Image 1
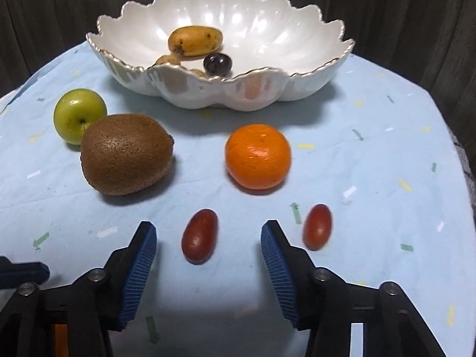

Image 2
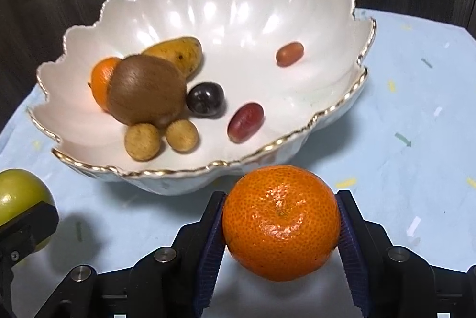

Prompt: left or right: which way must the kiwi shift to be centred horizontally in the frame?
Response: right

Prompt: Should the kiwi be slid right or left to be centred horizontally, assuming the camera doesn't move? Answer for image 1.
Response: right

